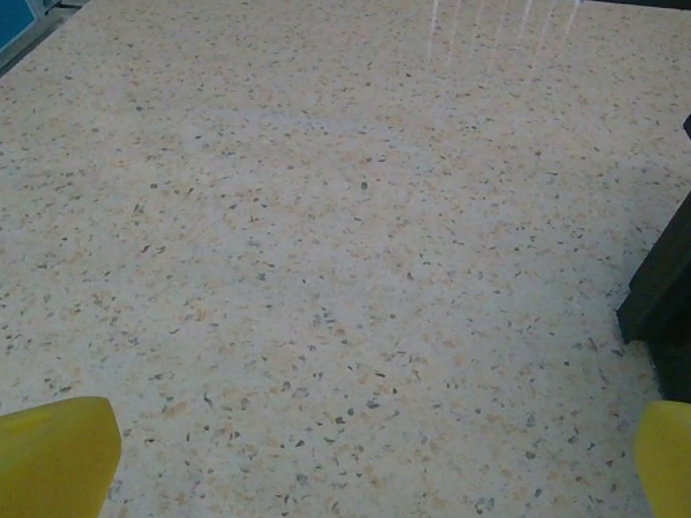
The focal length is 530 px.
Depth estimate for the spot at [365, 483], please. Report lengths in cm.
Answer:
16.4 cm
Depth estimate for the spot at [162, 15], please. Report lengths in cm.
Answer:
36.7 cm
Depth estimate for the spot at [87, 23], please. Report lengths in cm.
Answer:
35.9 cm
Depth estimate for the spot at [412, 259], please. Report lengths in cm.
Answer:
22.2 cm
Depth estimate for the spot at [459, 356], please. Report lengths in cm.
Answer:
19.2 cm
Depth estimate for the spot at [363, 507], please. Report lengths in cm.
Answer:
15.9 cm
